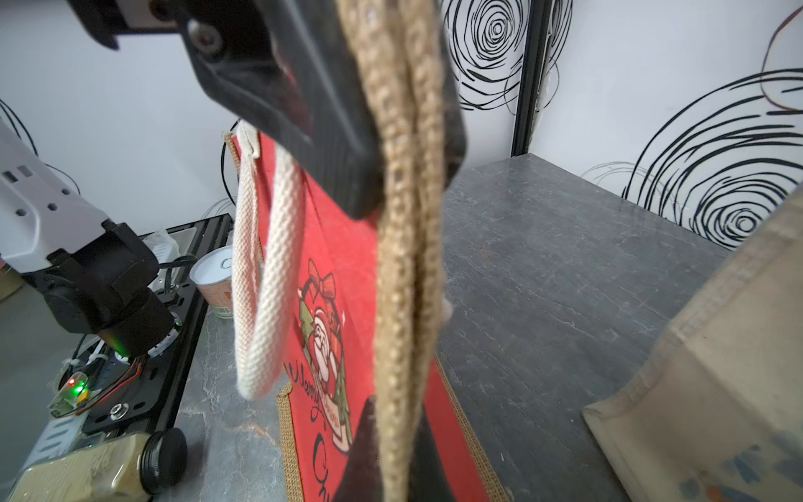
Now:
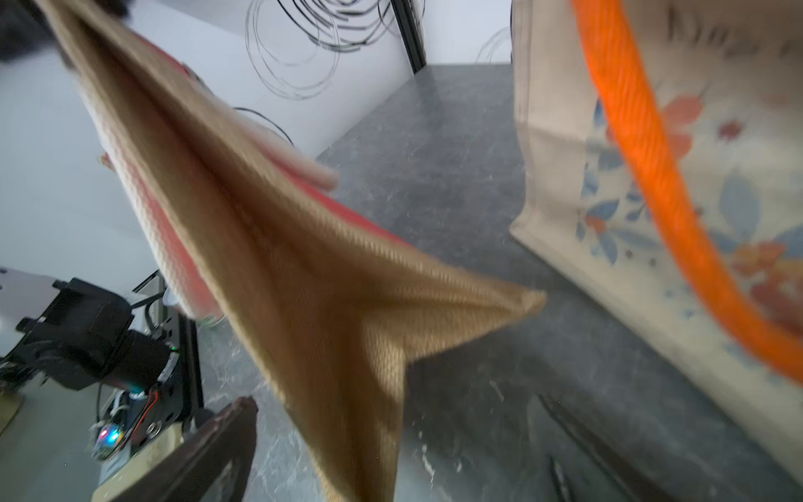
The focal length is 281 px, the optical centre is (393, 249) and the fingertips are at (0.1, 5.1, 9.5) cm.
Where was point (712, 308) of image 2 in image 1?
out of view
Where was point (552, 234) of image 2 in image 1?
[642, 459]
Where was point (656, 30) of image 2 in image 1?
out of view
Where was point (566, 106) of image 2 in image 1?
[765, 373]
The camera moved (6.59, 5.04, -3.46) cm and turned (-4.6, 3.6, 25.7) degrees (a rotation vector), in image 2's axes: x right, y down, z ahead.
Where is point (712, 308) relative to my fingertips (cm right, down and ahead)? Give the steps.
Match in image 1: out of view, so can't triangulate
Depth ≈ 11.4 cm
Right of the camera ≈ 13.0 cm
Down from the camera ≈ 2.2 cm
Offset = (right, down, depth) - fingertips = (13.0, 2.2, 11.4) - (0.1, 5.1, 9.5) = (12.9, -2.9, 1.9) cm
Is that point where the fingertips would close? no
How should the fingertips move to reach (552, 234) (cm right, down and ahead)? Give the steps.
Match in image 1: (642, 459)
Lens distortion: small
With the camera's turn undone = (642, 459) rotated by (4.6, -3.6, -25.7) degrees = (658, 306)
Parallax in x = 658 - 552 = 106 px
Pixels from centre = 658 - 393 = 265 px
Depth = (focal length · move right - pixels from centre · move ahead) / parallax = (281 · 6.59 - 265 · (-3.46)) / 106 = (1851.79 - (-916.9)) / 106 = 2768.69 / 106 = 26.1 cm
Right of the camera = (x - centre x) · depth / focal length = (552 - 393) · 26.1 / 281 = 14.8 cm
Down from the camera = (y - centre y) · depth / focal length = (234 - 249) · 26.1 / 281 = -1.4 cm
Offset = (right, down, depth) - fingertips = (14.8, -1.4, 26.1) - (0.1, 5.1, 9.5) = (14.7, -6.5, 16.6) cm
Is that point where the fingertips would close? no
